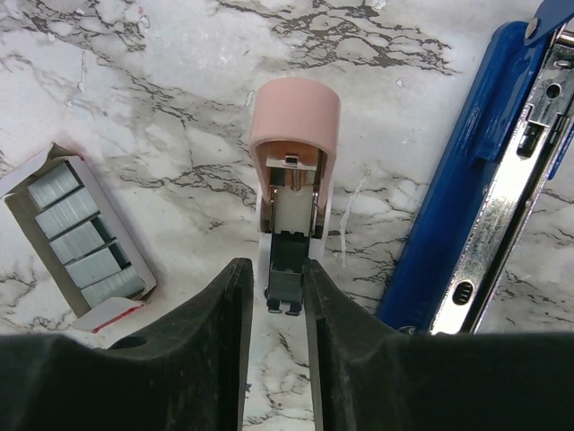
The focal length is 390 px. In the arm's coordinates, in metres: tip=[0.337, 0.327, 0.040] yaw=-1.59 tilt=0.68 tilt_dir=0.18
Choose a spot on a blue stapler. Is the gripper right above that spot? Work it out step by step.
Blue stapler: pixel (546, 60)
Spot straight below the gripper: (278, 265)
Gap right in the picture ≈ 0.085 m
Gap up in the picture ≈ 0.070 m
Picture right, in the arm's axes = (cos(yaw), sin(yaw)) = (cos(-1.59), sin(-1.59)) = (-0.019, -1.000)
Picture up, in the arm's axes = (-sin(yaw), cos(yaw)) = (1.000, -0.019)
Move = gap right × picture right + gap up × picture up = 0.085 × (-0.019, -1.000) + 0.070 × (1.000, -0.019) = (0.068, -0.086) m
Target = tip + move = (0.337, 0.327) + (0.068, -0.086) = (0.405, 0.241) m
Distance to move = √(0.068² + (-0.086)²) = 0.110 m
Lined up (within 0.02 m)? 0.110 ≥ 0.02, so no
